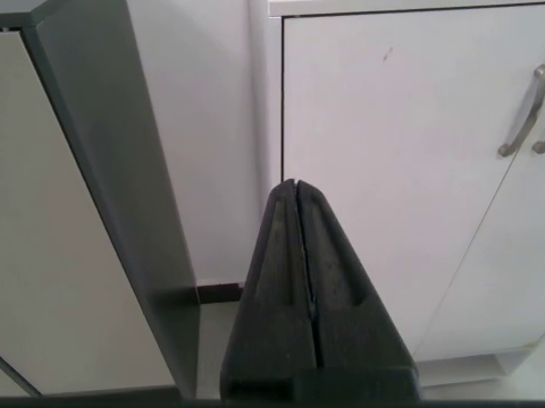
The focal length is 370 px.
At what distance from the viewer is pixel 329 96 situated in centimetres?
33.2

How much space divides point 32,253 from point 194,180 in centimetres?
32.5

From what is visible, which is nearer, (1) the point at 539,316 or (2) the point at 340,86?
(2) the point at 340,86

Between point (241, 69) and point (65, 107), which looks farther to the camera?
point (241, 69)

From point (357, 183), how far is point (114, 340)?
41.1 cm

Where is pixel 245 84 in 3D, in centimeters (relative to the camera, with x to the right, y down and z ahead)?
(-4.2, -18.6, 57.5)

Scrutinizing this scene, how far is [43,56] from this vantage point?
285 mm

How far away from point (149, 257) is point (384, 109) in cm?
35.3

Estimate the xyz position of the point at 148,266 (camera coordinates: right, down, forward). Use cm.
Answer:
(-16.7, 8.5, 49.1)

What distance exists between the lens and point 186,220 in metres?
0.75

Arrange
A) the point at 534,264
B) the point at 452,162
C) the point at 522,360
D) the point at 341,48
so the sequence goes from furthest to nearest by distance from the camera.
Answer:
the point at 522,360 > the point at 534,264 > the point at 452,162 > the point at 341,48

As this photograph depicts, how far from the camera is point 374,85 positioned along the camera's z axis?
13.10 inches

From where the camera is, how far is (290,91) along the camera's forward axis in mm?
324

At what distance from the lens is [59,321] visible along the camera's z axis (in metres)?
0.48

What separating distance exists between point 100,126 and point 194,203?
0.36 metres

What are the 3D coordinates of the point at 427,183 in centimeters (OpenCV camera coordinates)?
(17.3, -2.3, 41.4)

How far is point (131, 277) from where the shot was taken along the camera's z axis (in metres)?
0.44

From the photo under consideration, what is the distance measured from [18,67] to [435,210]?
44.0cm

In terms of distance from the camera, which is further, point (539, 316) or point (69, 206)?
point (539, 316)

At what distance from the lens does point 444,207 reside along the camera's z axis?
441 mm

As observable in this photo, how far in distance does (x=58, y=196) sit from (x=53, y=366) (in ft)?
1.14

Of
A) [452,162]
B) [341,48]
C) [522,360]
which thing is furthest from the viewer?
[522,360]

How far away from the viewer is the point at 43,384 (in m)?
0.59
